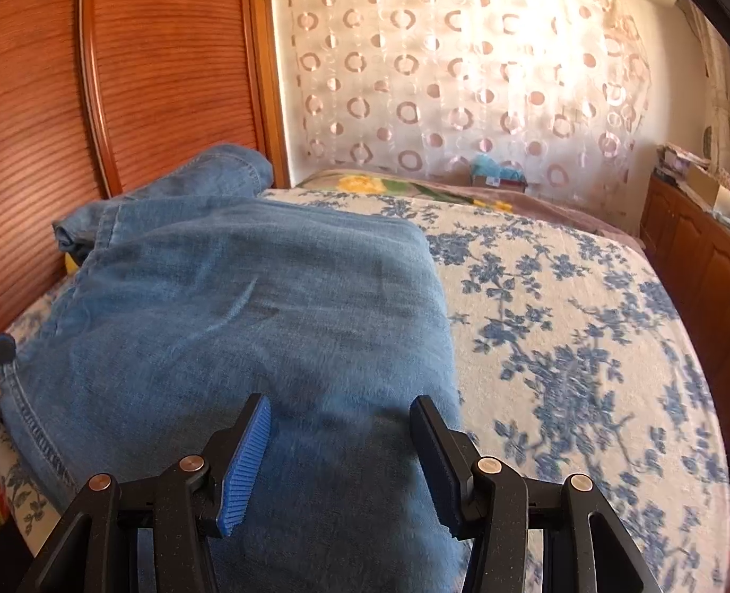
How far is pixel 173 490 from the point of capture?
0.186 feet

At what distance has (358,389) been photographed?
0.120 meters

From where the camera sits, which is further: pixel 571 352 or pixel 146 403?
pixel 571 352

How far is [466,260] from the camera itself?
0.910 feet

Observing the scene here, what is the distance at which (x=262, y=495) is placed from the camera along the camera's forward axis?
8.8cm

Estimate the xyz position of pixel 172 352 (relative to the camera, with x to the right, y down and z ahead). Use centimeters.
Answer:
(-9.0, 2.6, 13.3)

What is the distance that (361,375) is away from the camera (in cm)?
12.6

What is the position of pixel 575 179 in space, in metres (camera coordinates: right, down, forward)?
(1.257, -0.708, 1.563)

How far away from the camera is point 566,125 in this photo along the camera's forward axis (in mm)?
1431

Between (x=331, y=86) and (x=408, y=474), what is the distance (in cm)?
223.2

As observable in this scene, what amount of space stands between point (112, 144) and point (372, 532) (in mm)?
980

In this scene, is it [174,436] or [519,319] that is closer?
[174,436]

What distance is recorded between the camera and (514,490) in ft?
0.209

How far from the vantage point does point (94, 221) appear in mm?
275

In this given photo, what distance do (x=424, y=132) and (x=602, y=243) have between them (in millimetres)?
1760

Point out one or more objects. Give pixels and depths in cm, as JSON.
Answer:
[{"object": "flowered bedspread", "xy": [587, 337], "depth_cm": 19.4}]

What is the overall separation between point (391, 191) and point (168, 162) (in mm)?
808

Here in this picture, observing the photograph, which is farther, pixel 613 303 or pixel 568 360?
pixel 613 303
